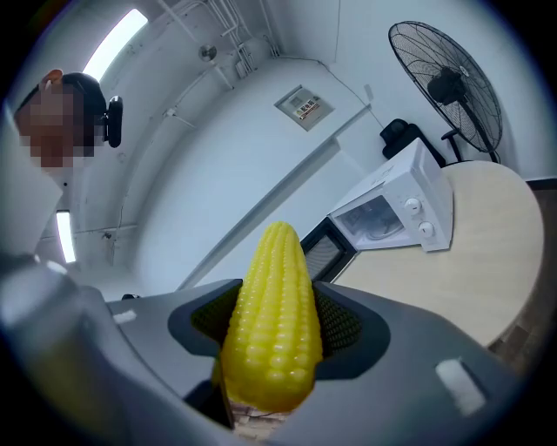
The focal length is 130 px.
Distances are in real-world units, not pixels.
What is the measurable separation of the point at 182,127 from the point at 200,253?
1.823 m

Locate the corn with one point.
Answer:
[271, 314]

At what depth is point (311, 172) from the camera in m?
1.408

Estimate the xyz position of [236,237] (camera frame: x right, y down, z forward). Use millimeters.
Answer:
(-544, 236, 1631)

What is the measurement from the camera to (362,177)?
4.247ft

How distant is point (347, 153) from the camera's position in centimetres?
128.1

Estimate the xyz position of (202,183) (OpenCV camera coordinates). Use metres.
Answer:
(-0.975, -0.453, 1.516)

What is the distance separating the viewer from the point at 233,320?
0.067 metres

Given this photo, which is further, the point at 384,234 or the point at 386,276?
the point at 384,234

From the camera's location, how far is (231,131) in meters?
1.392

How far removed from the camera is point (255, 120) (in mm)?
1330

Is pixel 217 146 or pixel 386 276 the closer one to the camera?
pixel 386 276

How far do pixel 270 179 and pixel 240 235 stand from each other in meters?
0.790

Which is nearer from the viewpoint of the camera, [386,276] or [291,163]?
[386,276]

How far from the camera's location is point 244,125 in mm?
1358

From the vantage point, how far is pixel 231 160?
4.652 feet

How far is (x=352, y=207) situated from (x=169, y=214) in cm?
230.4

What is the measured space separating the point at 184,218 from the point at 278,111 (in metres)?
1.817
